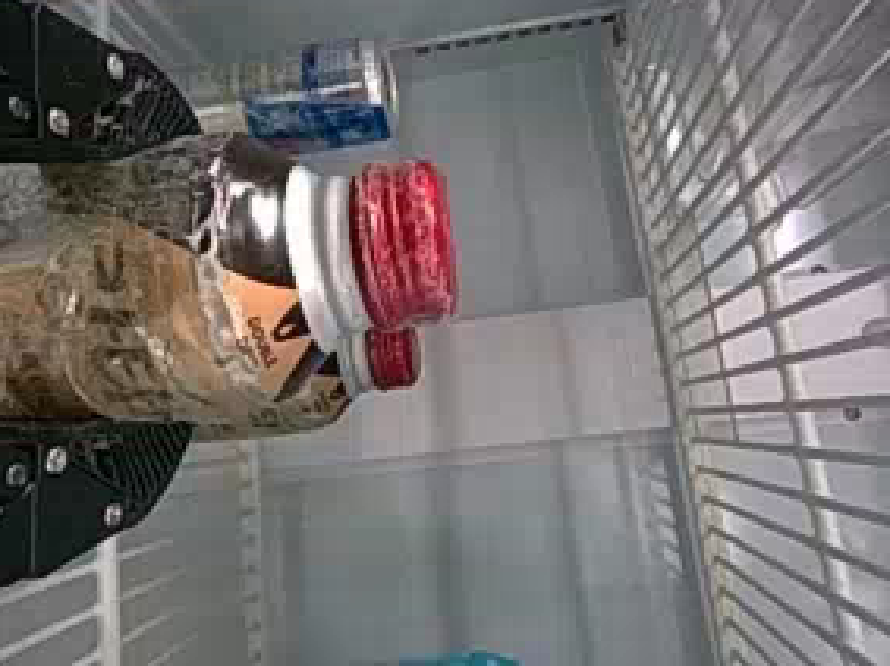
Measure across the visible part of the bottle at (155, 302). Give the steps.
Physical size ≈ 5.4 cm
Edge pixels: (155, 149), (155, 419)
Size in the image = 419 − 149 = 270 px
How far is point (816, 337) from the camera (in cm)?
41.6
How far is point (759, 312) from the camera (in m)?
0.40
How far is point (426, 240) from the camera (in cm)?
11.9
